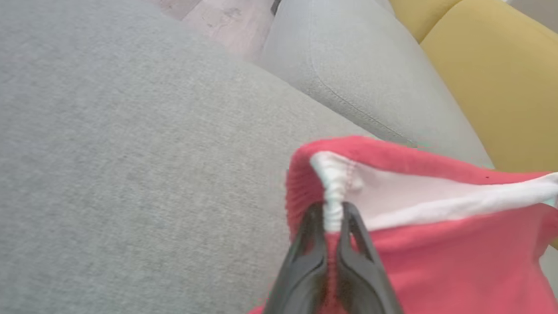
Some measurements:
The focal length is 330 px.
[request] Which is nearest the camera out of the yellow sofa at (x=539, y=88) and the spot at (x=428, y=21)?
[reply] It's the yellow sofa at (x=539, y=88).
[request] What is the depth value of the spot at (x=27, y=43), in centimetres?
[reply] Roughly 21.0cm.
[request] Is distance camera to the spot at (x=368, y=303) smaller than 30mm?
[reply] Nope
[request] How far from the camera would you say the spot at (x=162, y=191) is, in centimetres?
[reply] Roughly 17.6cm from the viewpoint.
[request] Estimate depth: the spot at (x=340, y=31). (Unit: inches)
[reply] It's roughly 27.8in from the lens.
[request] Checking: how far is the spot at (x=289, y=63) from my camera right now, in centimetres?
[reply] Estimated at 61.3cm.
